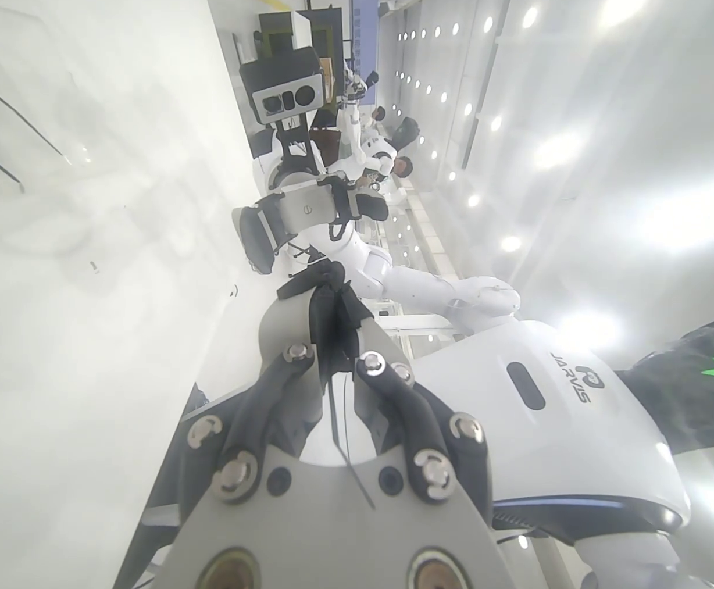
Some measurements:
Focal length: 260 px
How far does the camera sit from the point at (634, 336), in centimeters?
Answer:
313.1
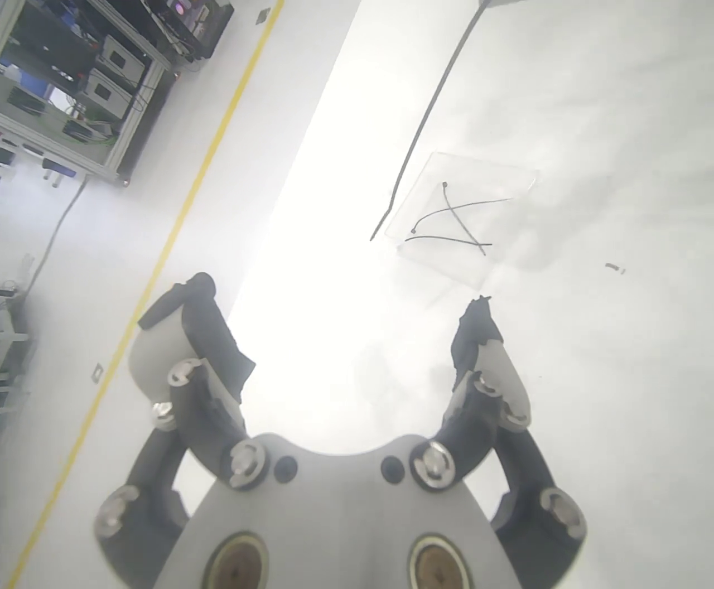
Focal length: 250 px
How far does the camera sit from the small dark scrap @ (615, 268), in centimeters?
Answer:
19.1
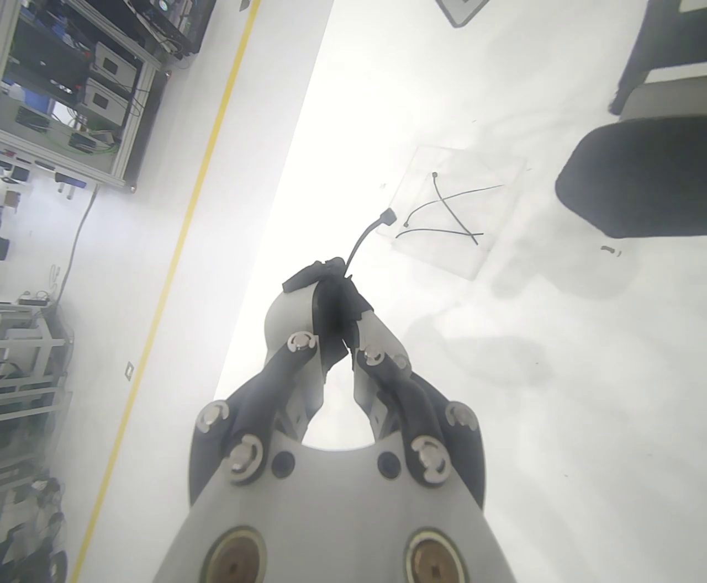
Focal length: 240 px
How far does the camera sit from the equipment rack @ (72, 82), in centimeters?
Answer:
208.9
